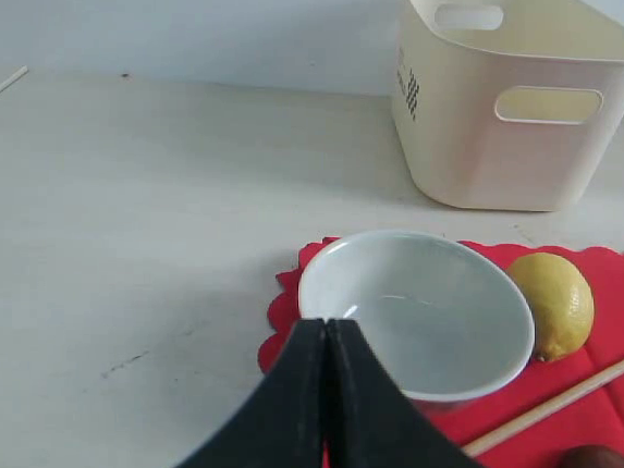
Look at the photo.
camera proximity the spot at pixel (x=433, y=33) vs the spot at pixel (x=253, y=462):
The spot at pixel (x=253, y=462).
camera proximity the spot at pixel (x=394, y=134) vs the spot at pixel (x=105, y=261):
The spot at pixel (x=105, y=261).
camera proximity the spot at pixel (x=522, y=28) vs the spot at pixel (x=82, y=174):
The spot at pixel (x=82, y=174).
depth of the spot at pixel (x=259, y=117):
579 millimeters.
